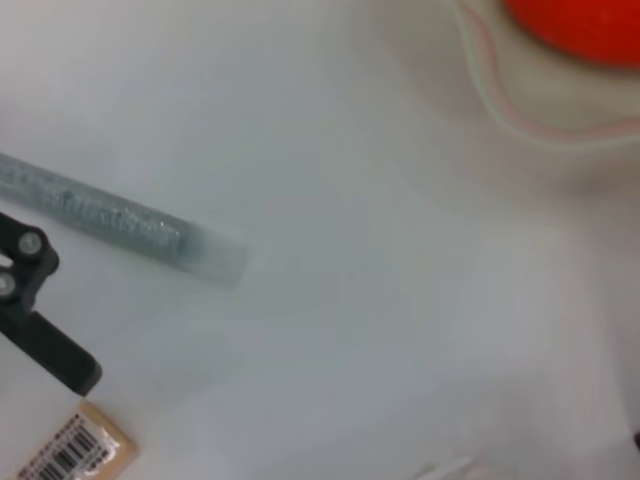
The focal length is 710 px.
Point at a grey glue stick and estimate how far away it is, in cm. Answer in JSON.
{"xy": [81, 206], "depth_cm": 23.4}
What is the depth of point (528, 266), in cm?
23.2
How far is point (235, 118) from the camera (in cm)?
25.6
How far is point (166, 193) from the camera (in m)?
0.247
